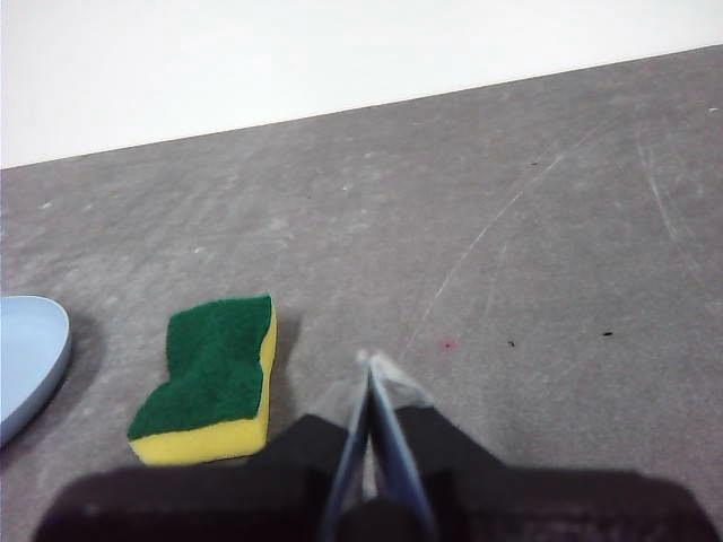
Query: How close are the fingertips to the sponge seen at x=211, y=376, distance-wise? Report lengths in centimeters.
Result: 16.5 cm.
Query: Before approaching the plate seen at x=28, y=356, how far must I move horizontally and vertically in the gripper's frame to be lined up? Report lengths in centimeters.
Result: Left 24.8 cm and down 12.1 cm.
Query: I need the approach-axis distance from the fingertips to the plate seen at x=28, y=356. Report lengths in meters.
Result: 0.209 m.
